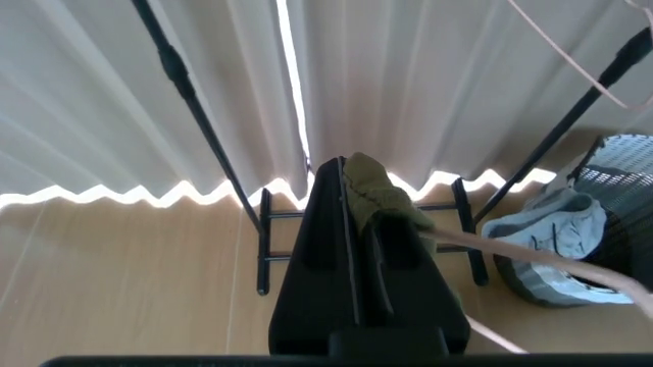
the spot at pixel (29,149) range from camera: 1065 millimetres
the spot at pixel (469,33) vs the spot at pixel (430,144) nearer: The spot at pixel (469,33)
the spot at pixel (118,170) depth value: 1165 millimetres
